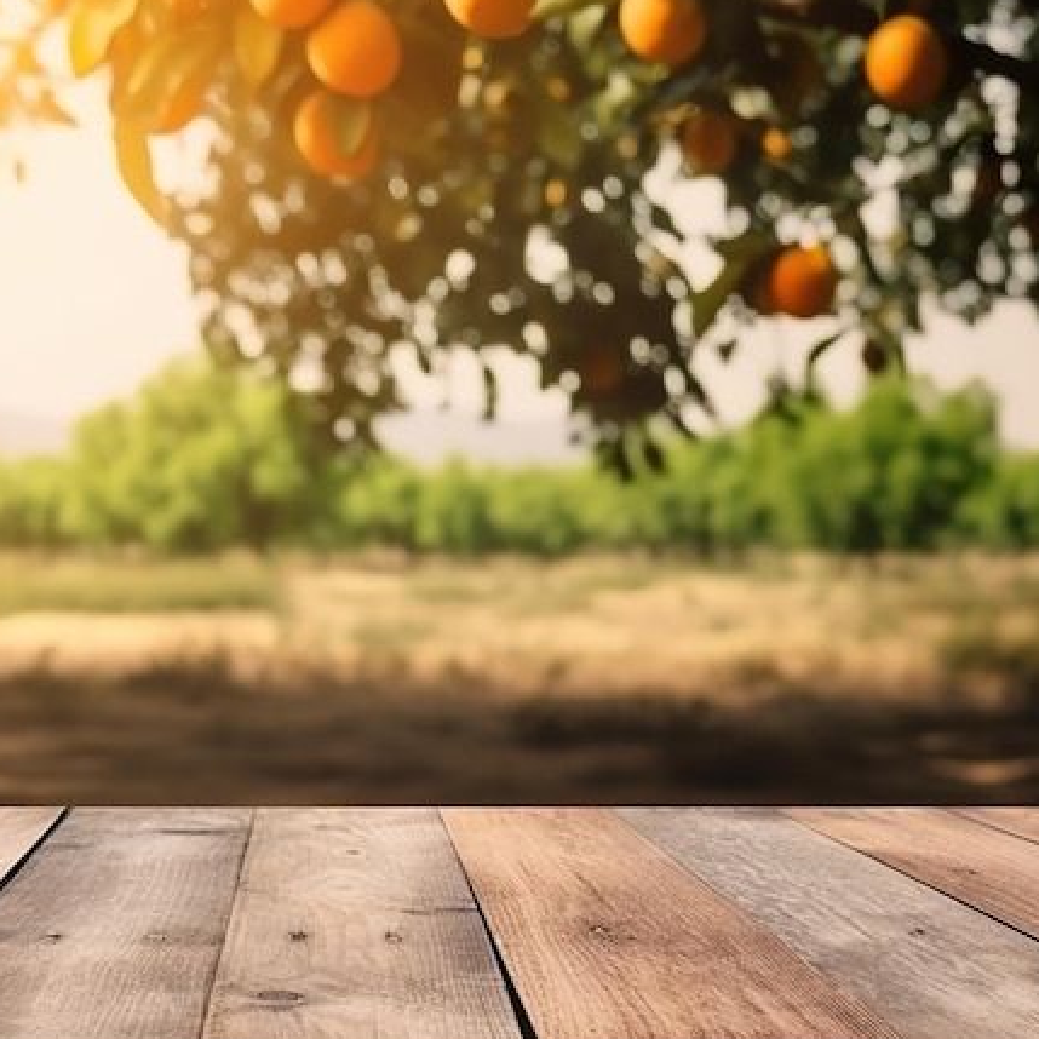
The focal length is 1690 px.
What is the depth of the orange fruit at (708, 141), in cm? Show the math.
Edges: (708, 108), (708, 175)
Actual size ≈ 7.6 cm
Size in pixels = 175 - 108 = 67 px
Distance = focal length × actual size / size in pixels = 1690 × 7.6 / 67 = 191.7 cm
